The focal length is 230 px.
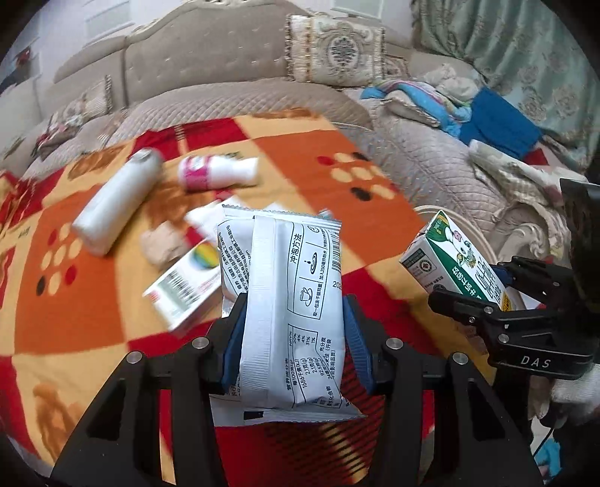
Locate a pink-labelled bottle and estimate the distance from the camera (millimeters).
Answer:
(218, 172), 286 millimeters

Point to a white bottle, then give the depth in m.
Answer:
[116, 202], 0.222 m

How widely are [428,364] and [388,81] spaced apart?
4.589 ft

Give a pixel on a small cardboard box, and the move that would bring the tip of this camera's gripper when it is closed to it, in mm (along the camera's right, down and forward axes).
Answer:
(183, 288), offset (-101, 4, 57)

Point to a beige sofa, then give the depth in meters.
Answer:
(224, 60), 1.045 meters

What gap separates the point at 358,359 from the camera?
0.081 metres

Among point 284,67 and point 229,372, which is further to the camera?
point 284,67

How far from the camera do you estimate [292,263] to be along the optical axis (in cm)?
11.1

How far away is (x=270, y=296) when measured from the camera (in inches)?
3.69

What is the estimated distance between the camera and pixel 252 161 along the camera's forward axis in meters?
0.295

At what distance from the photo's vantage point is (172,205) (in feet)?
0.946

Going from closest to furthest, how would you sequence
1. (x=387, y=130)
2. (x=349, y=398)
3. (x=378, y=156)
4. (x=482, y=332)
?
1. (x=482, y=332)
2. (x=349, y=398)
3. (x=387, y=130)
4. (x=378, y=156)

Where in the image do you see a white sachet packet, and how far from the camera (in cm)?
[288,299], 10.3 cm

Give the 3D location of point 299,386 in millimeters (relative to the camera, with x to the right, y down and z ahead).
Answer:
(1, 61, 87)

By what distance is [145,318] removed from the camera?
0.625 feet

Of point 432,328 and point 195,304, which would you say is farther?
point 432,328

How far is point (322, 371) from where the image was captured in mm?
95

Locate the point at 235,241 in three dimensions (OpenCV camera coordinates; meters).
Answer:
(-0.033, -0.002, 0.119)

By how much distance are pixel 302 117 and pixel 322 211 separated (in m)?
0.345

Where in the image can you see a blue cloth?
(495, 124)

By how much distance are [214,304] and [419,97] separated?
119.8cm

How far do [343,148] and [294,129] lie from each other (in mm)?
119

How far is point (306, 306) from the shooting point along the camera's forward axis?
0.346 ft
